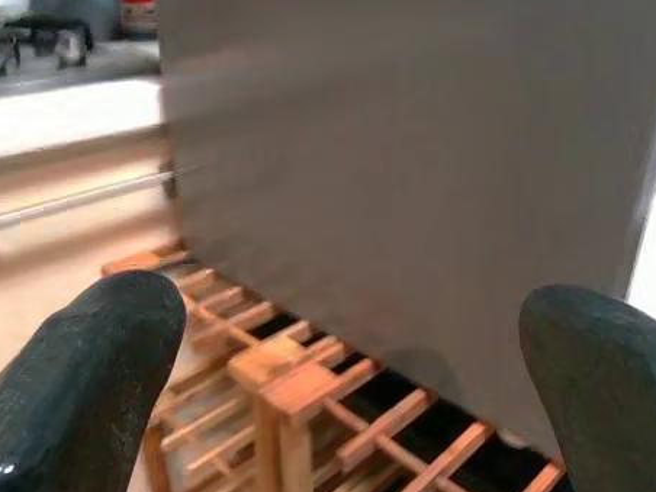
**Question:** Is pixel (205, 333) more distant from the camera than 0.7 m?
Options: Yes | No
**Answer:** No

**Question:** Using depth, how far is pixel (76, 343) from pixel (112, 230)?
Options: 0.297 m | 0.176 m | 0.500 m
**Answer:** 0.500 m

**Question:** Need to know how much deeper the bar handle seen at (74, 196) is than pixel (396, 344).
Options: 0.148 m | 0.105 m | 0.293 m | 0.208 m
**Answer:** 0.105 m

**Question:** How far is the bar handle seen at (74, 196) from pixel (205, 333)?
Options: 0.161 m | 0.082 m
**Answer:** 0.161 m

